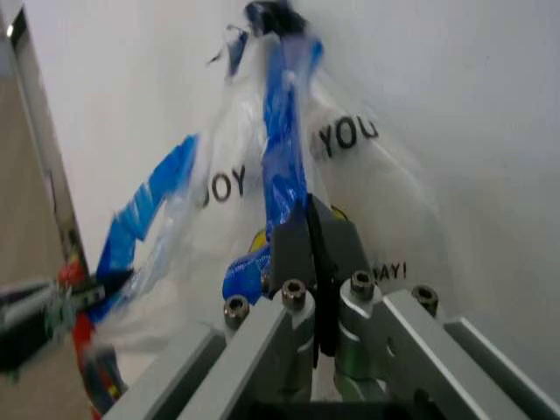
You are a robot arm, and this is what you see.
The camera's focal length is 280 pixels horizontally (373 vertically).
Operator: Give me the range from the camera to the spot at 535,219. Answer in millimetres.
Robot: 329 mm.
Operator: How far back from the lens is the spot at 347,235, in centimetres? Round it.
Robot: 12 cm.
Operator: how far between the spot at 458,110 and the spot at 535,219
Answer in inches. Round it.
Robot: 5 in.
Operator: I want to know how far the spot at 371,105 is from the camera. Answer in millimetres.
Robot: 399 mm.
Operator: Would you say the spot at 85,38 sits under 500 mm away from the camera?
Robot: No.
